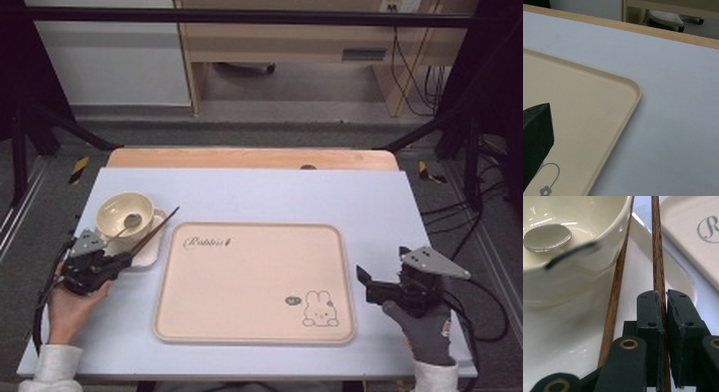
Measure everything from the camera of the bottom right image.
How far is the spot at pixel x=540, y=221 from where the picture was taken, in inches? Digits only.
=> 7.4
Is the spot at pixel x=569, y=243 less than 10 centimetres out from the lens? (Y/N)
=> N
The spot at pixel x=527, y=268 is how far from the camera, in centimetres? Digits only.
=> 9.5
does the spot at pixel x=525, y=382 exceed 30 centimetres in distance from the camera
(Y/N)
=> N
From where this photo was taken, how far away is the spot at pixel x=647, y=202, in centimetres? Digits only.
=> 22.7
